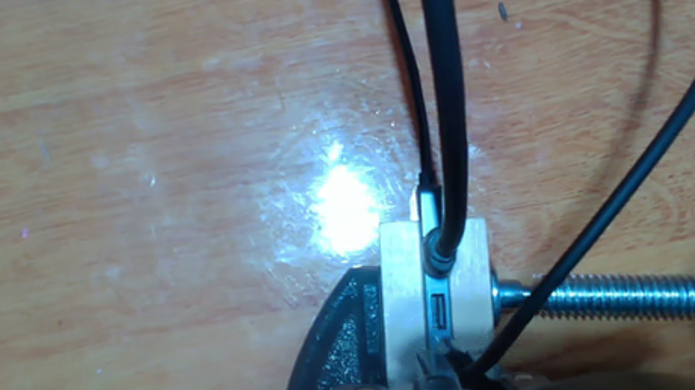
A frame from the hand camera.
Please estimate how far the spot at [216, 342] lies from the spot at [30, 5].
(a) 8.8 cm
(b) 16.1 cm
b
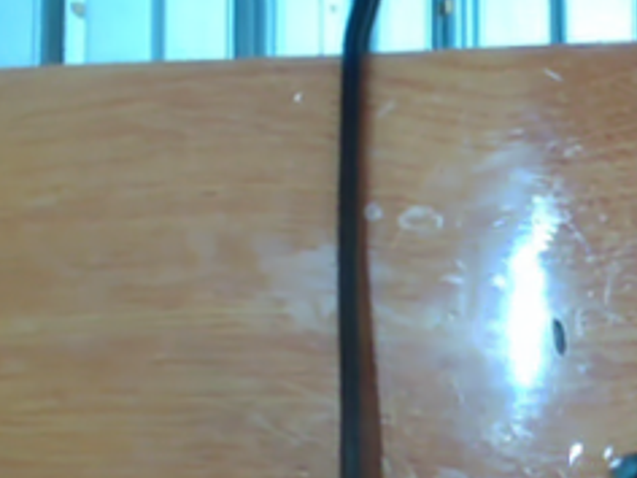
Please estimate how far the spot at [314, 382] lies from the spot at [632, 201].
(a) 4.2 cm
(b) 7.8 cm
b
